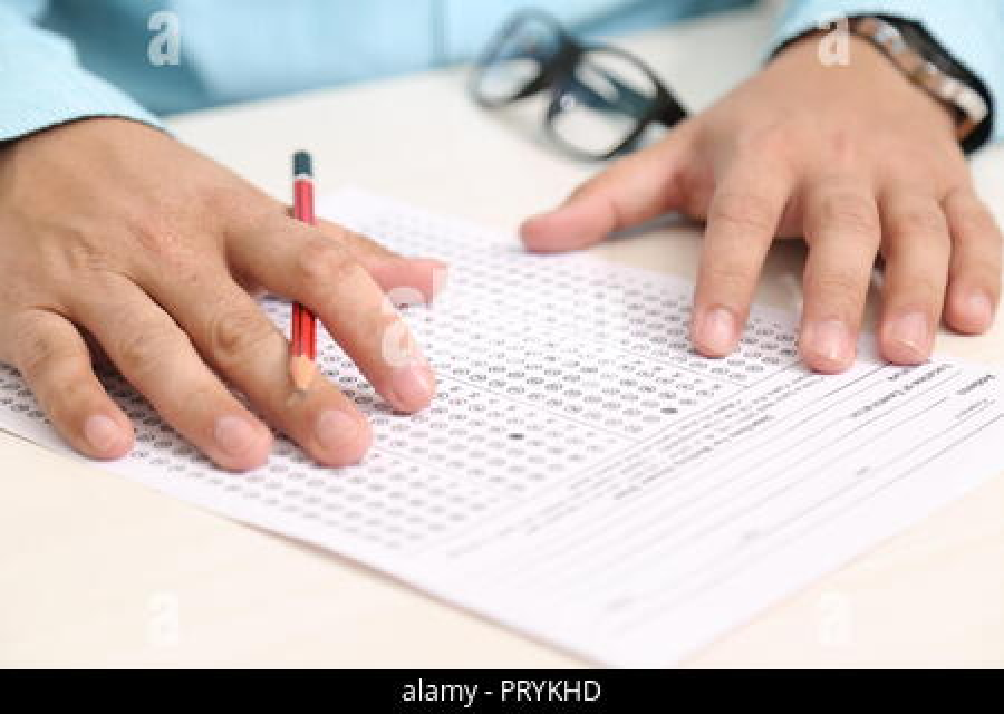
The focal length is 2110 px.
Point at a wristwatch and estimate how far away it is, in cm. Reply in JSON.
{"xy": [933, 72], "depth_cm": 83.1}
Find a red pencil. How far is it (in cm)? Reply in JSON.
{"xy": [297, 311], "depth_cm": 65.7}
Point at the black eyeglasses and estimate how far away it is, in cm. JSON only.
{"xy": [574, 85], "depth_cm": 89.9}
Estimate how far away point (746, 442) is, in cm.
62.1
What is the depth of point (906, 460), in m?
0.617
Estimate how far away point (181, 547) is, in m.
0.590
